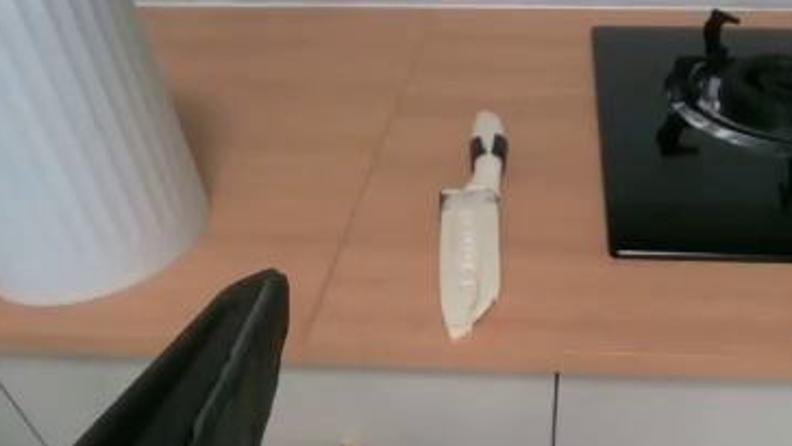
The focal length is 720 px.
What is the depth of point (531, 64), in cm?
75.8
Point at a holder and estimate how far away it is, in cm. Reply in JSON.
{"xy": [33, 118], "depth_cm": 39.4}
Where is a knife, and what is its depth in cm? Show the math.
Location: (473, 249)
Endpoints: (441, 223), (499, 226)
Apparent size = sqrt((499 - 441)**2 + (226 - 223)**2) = 58 px
True size ~ 4.3 cm
Depth = focal length * true size / apparent size = 720 * 4.3 / 58 = 53.4 cm
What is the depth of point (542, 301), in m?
0.471
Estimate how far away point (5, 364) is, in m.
0.477
